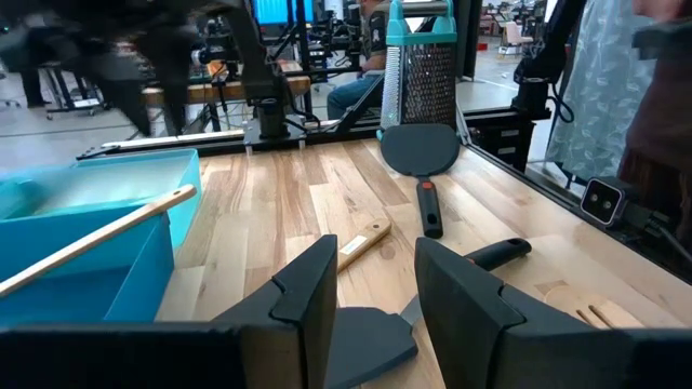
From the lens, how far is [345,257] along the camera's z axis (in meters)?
0.376

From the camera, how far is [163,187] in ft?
1.927

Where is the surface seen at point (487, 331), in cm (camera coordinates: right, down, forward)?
(2.5, 2.4, 6.3)

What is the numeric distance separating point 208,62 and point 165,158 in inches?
59.61

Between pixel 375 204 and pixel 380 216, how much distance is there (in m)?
0.033

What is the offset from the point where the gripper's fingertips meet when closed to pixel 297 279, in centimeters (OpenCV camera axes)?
(-2.1, -0.1, -3.4)

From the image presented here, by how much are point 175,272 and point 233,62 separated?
1.779 m

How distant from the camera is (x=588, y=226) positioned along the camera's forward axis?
41.8 cm

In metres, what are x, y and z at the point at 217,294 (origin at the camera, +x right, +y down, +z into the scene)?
(-0.129, 0.095, 0.345)

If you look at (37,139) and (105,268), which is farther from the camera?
(37,139)

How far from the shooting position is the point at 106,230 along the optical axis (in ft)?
1.087

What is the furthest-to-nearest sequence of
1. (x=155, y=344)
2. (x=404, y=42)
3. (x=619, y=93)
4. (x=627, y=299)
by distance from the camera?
(x=619, y=93), (x=404, y=42), (x=627, y=299), (x=155, y=344)

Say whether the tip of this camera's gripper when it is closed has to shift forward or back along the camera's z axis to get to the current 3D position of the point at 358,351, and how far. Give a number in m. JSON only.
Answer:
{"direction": "forward", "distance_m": 0.157}

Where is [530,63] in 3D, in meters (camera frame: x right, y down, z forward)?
(0.416, -0.309, 0.796)

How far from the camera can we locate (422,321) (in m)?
0.300

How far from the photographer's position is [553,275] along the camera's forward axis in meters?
0.345

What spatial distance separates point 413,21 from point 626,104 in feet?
4.364

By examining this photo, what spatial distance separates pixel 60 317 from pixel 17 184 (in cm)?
31.6

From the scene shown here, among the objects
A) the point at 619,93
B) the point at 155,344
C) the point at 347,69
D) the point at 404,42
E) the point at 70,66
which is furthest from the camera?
the point at 347,69

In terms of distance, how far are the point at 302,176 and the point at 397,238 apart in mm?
244

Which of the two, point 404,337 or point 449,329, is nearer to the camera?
point 449,329

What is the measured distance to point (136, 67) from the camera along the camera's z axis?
0.304 meters

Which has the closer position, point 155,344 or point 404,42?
point 155,344

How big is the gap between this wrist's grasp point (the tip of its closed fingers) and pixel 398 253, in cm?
29.0

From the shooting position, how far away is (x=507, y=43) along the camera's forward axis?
162.49 inches

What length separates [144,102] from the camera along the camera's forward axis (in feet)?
1.011

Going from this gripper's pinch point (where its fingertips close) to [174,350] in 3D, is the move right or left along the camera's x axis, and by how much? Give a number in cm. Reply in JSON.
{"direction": "left", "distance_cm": 2.8}
